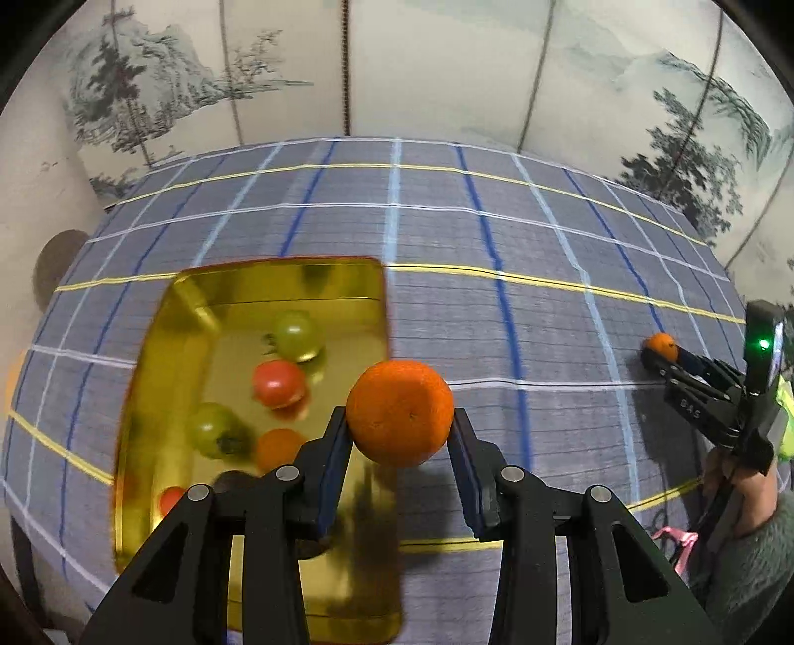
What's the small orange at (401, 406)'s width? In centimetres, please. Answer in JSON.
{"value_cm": 3.7}
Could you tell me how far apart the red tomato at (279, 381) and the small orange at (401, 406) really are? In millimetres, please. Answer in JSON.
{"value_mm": 112}
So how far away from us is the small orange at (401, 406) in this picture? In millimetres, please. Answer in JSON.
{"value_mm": 97}
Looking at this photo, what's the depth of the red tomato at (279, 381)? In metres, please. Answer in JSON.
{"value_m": 0.180}
